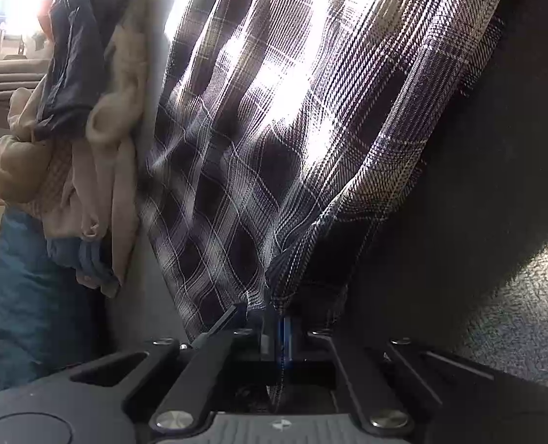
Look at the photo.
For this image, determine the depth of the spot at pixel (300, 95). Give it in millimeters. 175 millimeters
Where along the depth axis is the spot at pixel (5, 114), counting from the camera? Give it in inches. 51.9 inches
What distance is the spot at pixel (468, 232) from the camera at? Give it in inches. 4.9 inches
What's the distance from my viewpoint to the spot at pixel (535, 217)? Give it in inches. 4.0 inches
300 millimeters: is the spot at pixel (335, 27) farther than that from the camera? no
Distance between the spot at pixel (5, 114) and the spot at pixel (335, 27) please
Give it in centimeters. 177.5 centimeters
